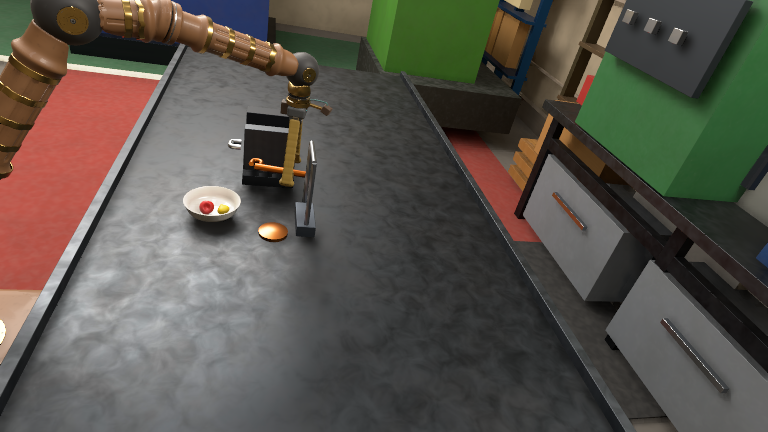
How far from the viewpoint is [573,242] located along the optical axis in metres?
3.07

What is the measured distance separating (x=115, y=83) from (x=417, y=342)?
428.0 centimetres

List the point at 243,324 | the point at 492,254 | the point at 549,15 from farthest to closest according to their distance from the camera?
the point at 549,15
the point at 492,254
the point at 243,324

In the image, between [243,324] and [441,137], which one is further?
[441,137]

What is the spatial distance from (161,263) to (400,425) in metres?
0.77

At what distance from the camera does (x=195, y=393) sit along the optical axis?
1020 millimetres

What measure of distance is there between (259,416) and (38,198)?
8.573 feet

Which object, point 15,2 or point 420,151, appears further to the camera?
point 15,2

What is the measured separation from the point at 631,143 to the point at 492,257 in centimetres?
135.3

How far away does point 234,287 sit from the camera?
1.30m

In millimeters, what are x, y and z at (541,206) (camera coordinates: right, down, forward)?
(1120, -68, 3436)

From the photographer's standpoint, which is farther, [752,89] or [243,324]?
[752,89]

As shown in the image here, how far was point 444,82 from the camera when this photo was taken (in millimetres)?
4502

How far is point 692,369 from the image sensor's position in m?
2.20

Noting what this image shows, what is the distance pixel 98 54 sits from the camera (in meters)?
4.78

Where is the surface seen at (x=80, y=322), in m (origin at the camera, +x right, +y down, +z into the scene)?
(-0.697, 0.245, 1.111)

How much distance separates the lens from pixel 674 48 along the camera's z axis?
218.9cm

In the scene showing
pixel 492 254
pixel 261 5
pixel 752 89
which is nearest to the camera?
pixel 492 254

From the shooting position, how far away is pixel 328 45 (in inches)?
265.71

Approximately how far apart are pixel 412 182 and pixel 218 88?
1.14 meters

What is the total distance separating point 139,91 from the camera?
4328 millimetres

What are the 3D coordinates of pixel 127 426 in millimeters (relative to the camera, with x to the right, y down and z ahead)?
(-497, 407, 935)

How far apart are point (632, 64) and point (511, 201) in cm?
168.1
